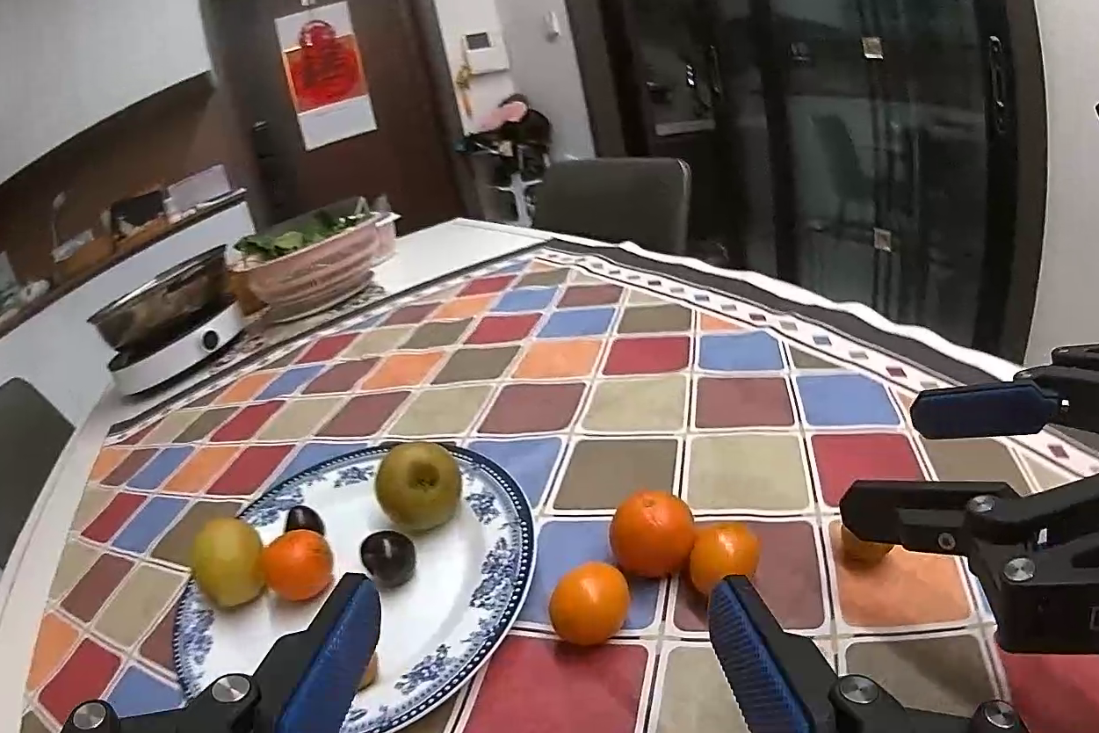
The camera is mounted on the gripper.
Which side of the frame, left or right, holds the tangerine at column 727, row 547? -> right
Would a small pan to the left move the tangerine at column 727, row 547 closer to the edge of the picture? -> yes
